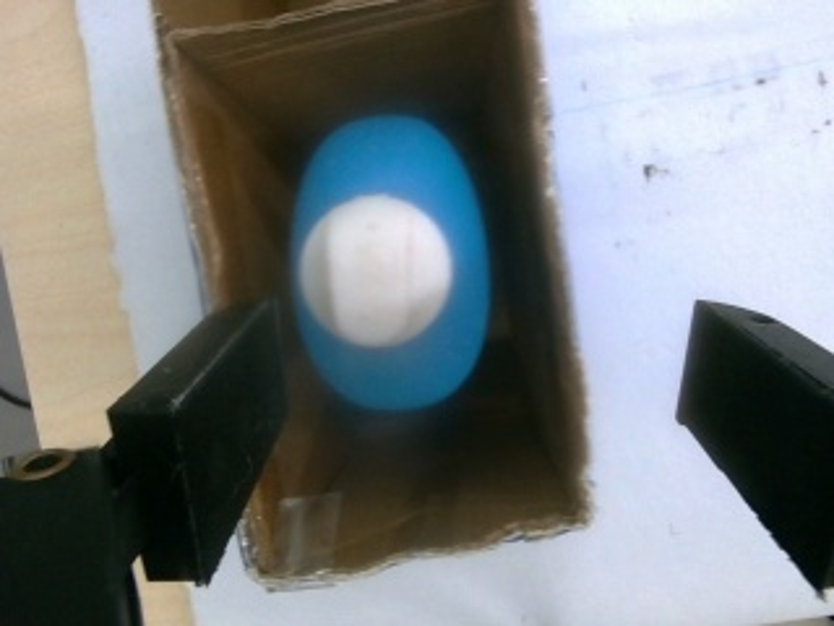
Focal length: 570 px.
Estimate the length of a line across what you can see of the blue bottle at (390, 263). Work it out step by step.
Actual size: about 8.3 cm
Opposite edges: (390, 116), (390, 410)
Apparent size = 410 - 116 = 294 px
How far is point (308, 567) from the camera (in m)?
0.161
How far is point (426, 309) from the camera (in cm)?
12.7
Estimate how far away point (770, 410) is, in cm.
8.2
